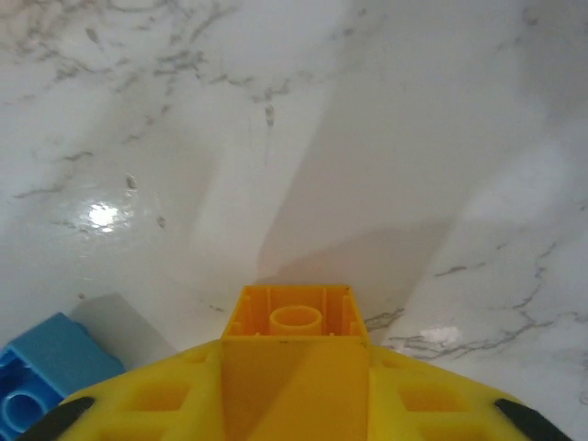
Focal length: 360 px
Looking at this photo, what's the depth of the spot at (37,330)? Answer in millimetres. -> 100
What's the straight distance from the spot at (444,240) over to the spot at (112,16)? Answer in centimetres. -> 11.1
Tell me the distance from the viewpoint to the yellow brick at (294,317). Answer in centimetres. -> 9.8
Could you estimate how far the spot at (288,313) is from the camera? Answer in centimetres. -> 9.8
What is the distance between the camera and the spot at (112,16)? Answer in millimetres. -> 98
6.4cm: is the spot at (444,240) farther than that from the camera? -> yes
